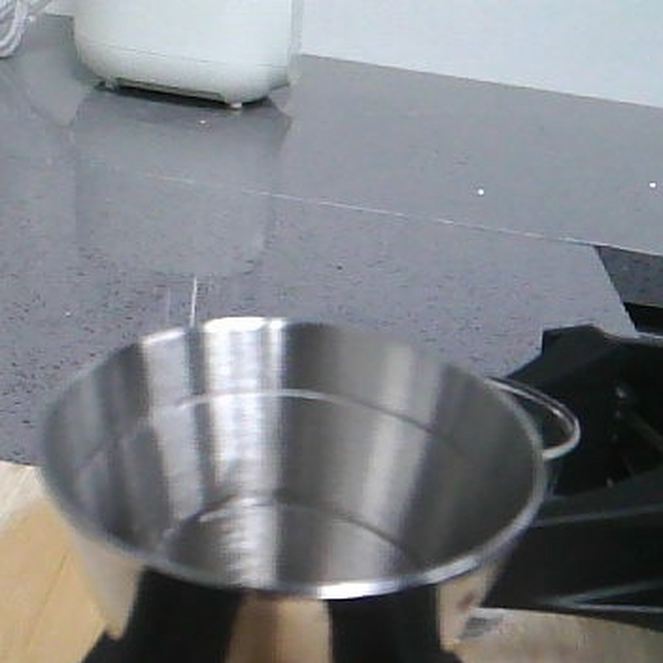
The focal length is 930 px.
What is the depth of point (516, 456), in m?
0.09
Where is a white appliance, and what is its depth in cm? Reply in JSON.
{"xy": [223, 51], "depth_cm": 83.7}
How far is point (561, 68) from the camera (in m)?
1.17
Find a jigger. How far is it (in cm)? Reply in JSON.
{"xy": [299, 501], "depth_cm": 11.4}
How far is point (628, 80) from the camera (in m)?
1.17
